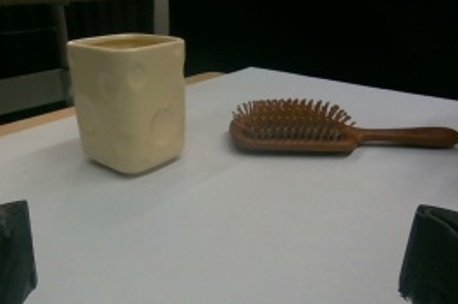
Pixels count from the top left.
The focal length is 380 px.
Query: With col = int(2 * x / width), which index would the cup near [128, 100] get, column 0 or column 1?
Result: Column 0.
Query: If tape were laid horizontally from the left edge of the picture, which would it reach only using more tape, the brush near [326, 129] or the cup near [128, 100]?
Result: The brush.
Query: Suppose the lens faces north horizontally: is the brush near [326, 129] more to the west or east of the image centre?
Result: East.
